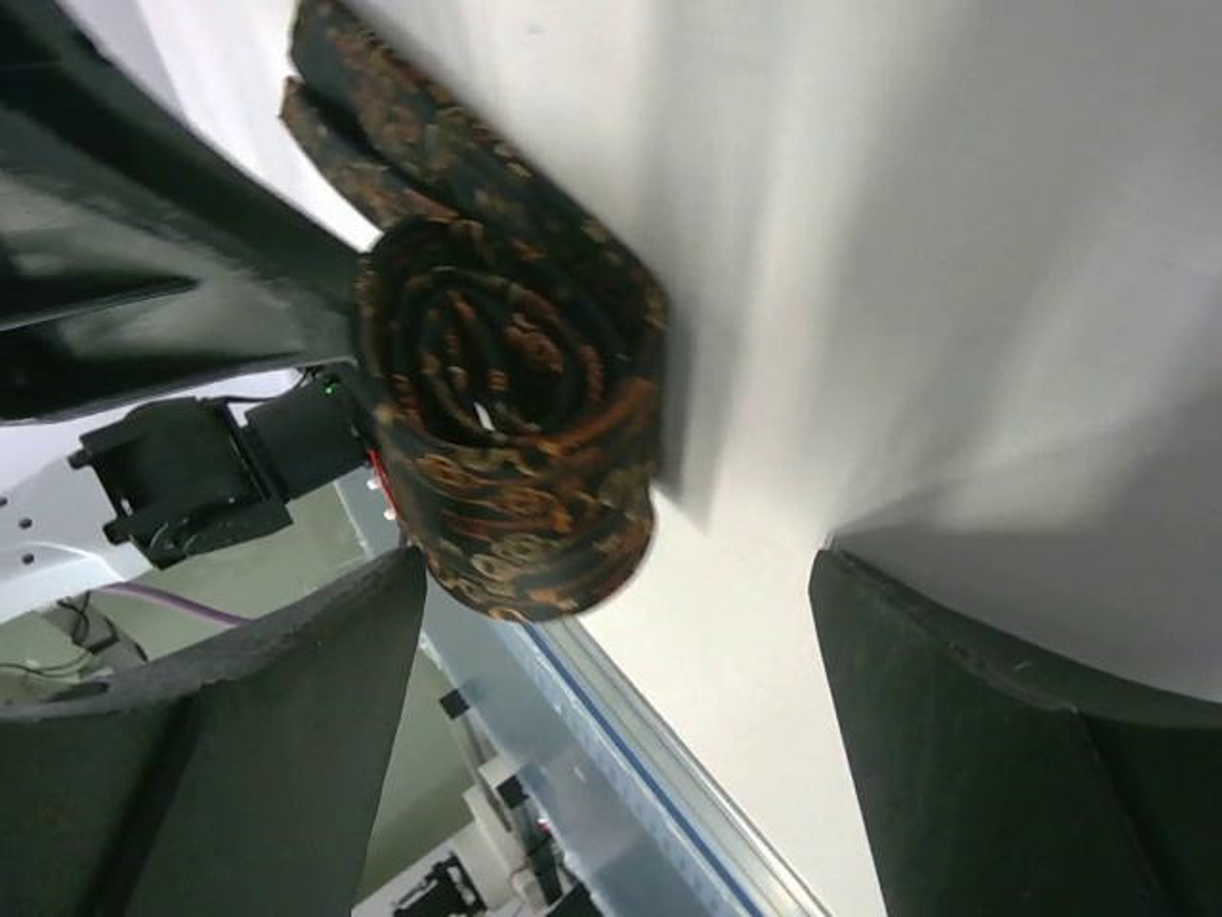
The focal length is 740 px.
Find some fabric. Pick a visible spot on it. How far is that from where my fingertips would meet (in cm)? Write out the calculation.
Where the fingertips would meet: at (623, 568), depth ≈ 14.9 cm
Fabric: at (510, 325), depth ≈ 16.7 cm
Ahead = object depth − fingertip depth = 16.7 − 14.9 = 1.8 cm
Right of the fingertips ≈ -2.6 cm
Down from the fingertips ≈ -5.3 cm
Distance = √(ahead² + right² + down²) = √(1.8² + (-2.6)² + (-5.3)²) = 6.2 cm
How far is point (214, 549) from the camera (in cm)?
40.8
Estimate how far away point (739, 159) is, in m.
0.14
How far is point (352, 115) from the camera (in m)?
0.24
